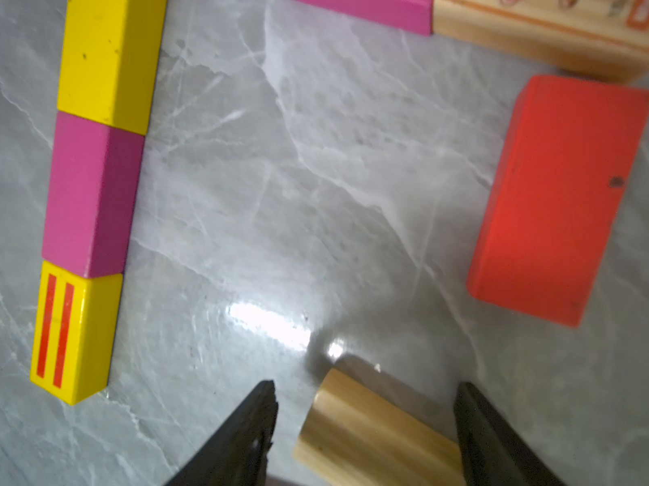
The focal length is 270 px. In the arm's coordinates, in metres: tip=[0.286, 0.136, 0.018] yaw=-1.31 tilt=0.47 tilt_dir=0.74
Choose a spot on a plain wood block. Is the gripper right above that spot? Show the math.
Plain wood block: pixel (371, 434)
Going straight down, the gripper lands at: (369, 392)
Gap right in the picture: about 0.003 m
Gap up in the picture: about -0.010 m
Picture right, in the arm's axes = (cos(yaw), sin(yaw)) = (cos(-1.31), sin(-1.31)) = (0.258, -0.966)
Picture up, in the arm's axes = (-sin(yaw), cos(yaw)) = (0.966, 0.258)
Move = gap right * picture right + gap up * picture up = 0.003 * (0.258, -0.966) + (-0.010) * (0.966, 0.258) = (-0.009, -0.005) m
Goal = tip + move = (0.286, 0.136) + (-0.009, -0.005) = (0.277, 0.131) m
Length of the move = sqrt((-0.009)^2 + (-0.005)^2) = 0.010 m
Lined up (within 0.02 m)? 0.010 < 0.02, so yes
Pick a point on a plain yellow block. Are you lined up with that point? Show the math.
Plain yellow block: pixel (110, 58)
Going straight down, the gripper lands at: (369, 392)
Gap right in the picture: about -0.099 m
Gap up in the picture: about 0.114 m
Picture right, in the arm's axes = (cos(yaw), sin(yaw)) = (cos(-1.31), sin(-1.31)) = (0.258, -0.966)
Picture up, in the arm's axes = (-sin(yaw), cos(yaw)) = (0.966, 0.258)
Move = gap right * picture right + gap up * picture up = -0.099 * (0.258, -0.966) + 0.114 * (0.966, 0.258) = (0.085, 0.125) m
Goal = tip + move = (0.286, 0.136) + (0.085, 0.125) = (0.371, 0.261) m
Length of the move = sqrt(0.085^2 + 0.125^2) = 0.151 m
Lined up (within 0.02 m)? 0.151 >= 0.02, so no
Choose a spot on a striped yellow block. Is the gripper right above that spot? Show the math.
Striped yellow block: pixel (76, 333)
Going straight down, the gripper lands at: (369, 392)
Gap right in the picture: about -0.128 m
Gap up in the picture: about 0.011 m
Picture right, in the arm's axes = (cos(yaw), sin(yaw)) = (cos(-1.31), sin(-1.31)) = (0.258, -0.966)
Picture up, in the arm's axes = (-sin(yaw), cos(yaw)) = (0.966, 0.258)
Move = gap right * picture right + gap up * picture up = -0.128 * (0.258, -0.966) + 0.011 * (0.966, 0.258) = (-0.022, 0.126) m
Goal = tip + move = (0.286, 0.136) + (-0.022, 0.126) = (0.264, 0.262) m
Length of the move = sqrt((-0.022)^2 + 0.126^2) = 0.128 m
Lined up (within 0.02 m)? 0.128 >= 0.02, so no
